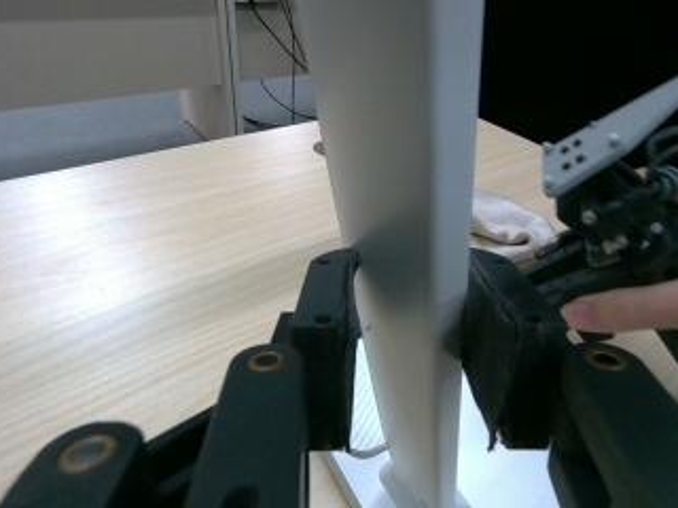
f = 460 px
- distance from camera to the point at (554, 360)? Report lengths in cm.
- 7.1 cm or so.
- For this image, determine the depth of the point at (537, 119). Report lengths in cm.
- 126.5 cm, roughly.
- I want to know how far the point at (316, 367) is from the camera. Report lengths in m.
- I'd estimate 0.076 m.
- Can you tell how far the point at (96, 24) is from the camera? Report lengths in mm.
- It's 1392 mm away.
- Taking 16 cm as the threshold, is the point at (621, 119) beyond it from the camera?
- yes
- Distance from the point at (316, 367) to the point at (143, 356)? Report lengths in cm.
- About 24.7 cm, straight-line.
